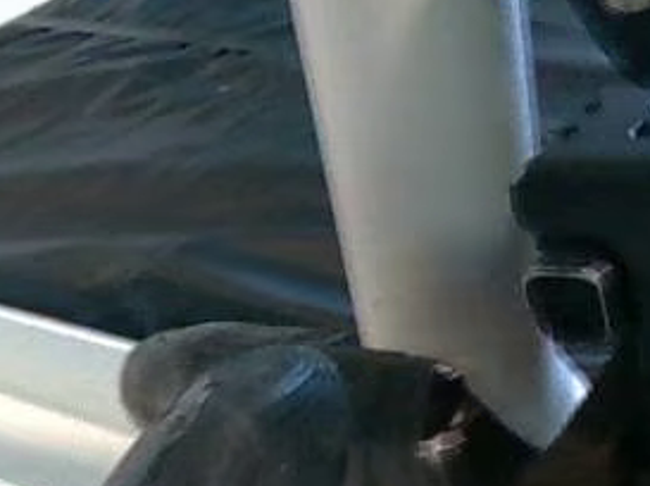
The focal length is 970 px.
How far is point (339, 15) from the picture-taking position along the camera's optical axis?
146 mm

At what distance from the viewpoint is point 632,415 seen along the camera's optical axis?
0.461ft

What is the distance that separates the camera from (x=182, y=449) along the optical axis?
75 millimetres

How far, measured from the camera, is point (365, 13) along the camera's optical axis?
0.143m

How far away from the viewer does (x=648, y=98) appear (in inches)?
5.57

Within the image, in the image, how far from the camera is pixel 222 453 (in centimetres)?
7.5

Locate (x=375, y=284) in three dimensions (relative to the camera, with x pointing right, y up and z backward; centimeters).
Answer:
(0.9, -0.7, -16.4)

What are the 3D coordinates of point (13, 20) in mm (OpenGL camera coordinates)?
(-195, 141, -678)

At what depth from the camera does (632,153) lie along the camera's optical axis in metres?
0.126

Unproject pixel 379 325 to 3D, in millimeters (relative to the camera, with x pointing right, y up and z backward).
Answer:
(10, -14, -167)

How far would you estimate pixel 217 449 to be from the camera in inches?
2.98

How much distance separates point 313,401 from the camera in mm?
92
